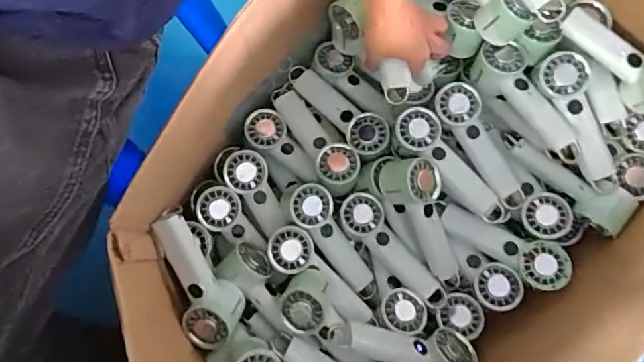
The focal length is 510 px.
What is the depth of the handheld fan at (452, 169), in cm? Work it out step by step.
Endpoints: (405, 108), (492, 222)
True size: about 20.7 cm
Apparent size = sqrt((492 - 405)^2 + (222 - 108)^2) = 143 px
Depth = focal length * true size / apparent size = 510 * 20.7 / 143 = 73.8 cm
